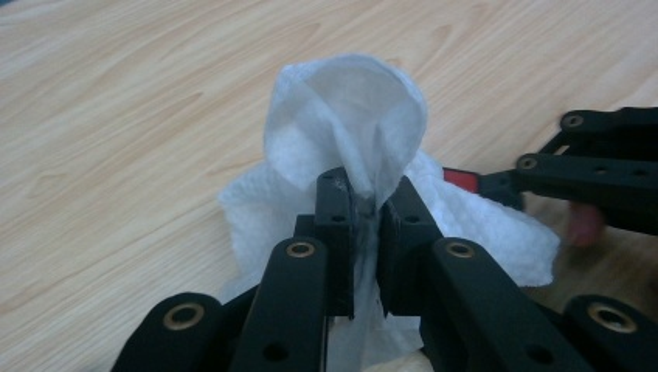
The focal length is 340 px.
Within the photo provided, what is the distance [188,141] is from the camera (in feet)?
0.66

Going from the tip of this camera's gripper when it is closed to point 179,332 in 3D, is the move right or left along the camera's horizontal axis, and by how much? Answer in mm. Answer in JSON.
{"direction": "left", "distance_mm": 33}

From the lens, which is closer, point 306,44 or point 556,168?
point 556,168

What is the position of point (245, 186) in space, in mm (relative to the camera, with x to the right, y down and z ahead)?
(-38, 0, 156)

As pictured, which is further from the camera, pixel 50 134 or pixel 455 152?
pixel 50 134

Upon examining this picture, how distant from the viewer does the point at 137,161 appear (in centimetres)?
19.7

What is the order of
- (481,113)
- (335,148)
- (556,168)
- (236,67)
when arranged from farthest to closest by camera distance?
(236,67) → (481,113) → (556,168) → (335,148)

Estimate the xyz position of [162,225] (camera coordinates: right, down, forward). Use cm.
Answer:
(-8.8, 2.1, 17.7)

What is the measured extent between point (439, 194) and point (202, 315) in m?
0.07

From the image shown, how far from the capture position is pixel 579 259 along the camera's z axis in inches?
6.27

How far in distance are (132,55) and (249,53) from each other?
8.4cm

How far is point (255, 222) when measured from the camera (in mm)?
152

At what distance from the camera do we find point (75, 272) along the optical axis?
0.17 metres

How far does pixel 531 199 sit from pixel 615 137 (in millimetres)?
56

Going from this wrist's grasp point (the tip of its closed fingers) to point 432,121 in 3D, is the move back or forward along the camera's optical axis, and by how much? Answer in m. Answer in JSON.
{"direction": "forward", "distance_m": 0.086}

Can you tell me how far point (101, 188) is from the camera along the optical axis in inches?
7.46

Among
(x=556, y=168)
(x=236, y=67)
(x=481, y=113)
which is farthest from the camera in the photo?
(x=236, y=67)

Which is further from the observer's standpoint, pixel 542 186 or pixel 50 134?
pixel 50 134

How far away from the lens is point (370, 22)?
241mm

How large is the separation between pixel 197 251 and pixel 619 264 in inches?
8.02

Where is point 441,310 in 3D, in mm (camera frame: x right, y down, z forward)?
(22, 24, 65)

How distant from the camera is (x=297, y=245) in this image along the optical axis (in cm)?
7.0

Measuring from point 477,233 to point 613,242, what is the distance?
125 mm

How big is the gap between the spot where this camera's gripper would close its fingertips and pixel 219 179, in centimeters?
10.4

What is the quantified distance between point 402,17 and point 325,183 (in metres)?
0.20

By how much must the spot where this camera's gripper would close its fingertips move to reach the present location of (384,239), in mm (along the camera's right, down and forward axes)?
(4, 6, -30)

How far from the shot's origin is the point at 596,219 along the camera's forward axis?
0.13 meters
